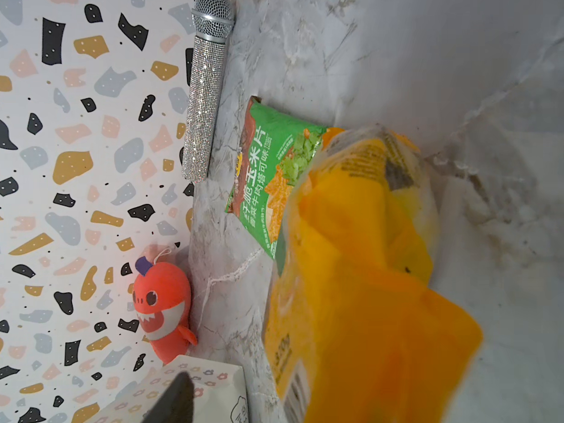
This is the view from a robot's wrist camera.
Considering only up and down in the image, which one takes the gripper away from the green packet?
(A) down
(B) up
(A) down
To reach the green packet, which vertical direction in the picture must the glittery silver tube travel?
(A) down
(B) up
(A) down
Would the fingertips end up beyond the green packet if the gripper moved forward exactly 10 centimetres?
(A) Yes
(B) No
(B) No
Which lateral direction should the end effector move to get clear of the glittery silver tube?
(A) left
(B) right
(B) right
